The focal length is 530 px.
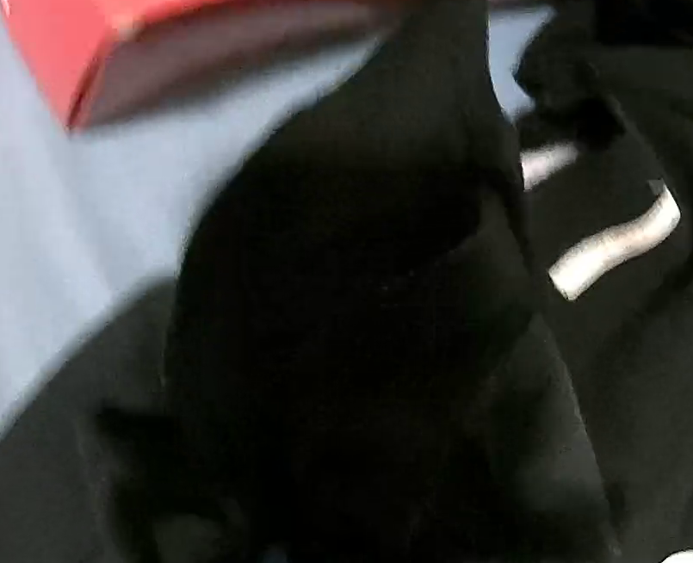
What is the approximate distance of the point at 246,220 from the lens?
164 millimetres

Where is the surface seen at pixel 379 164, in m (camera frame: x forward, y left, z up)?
(0.174, -0.010, 0.039)

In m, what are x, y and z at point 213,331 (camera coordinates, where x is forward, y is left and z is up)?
(0.150, 0.039, -0.014)

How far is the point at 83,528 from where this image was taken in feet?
0.41

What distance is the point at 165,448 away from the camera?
5.57 inches

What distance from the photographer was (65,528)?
127 mm

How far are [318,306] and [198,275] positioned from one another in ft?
0.12

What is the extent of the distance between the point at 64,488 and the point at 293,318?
0.283ft

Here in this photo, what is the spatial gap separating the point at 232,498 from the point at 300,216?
0.286 ft

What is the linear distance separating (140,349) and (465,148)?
129mm

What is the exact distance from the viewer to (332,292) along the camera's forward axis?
158mm

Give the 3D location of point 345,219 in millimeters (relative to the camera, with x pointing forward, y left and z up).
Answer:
(168, 0, 20)

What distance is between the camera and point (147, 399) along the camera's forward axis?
15.0 centimetres

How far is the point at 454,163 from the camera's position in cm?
18.2

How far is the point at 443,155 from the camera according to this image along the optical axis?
182mm

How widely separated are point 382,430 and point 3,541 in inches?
4.91

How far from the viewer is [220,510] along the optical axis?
0.451ft
